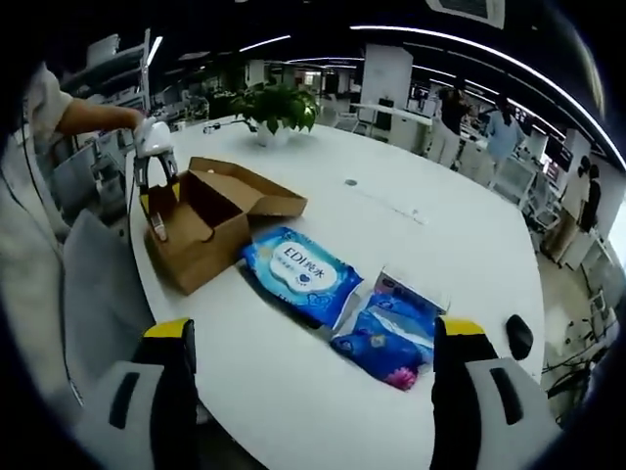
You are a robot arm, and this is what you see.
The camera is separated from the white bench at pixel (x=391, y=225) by 45.9cm.
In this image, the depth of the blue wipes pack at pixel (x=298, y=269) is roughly 30.7cm.
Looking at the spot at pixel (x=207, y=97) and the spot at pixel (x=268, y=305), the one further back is the spot at pixel (x=207, y=97).
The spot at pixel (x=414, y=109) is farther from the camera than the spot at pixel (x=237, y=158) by 350.8cm.
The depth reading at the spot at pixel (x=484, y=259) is 38.1cm.
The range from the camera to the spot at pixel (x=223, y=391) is 18.7cm.
